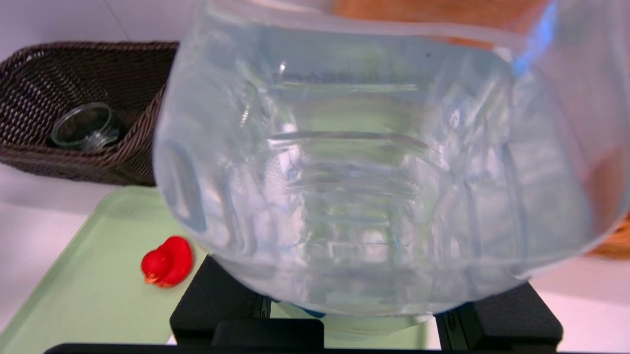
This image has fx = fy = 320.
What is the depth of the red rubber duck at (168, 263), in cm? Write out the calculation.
Actual size ≈ 4.0 cm
Edge pixels: (157, 248), (181, 282)
Size in the image = √((181 - 157)² + (282 - 248)²) = 42 px
Distance = focal length · actual size / size in the image = 320 · 4.0 / 42 = 30.5 cm
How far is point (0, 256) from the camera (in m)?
0.370
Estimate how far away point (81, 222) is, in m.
0.387
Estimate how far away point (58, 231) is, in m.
0.383
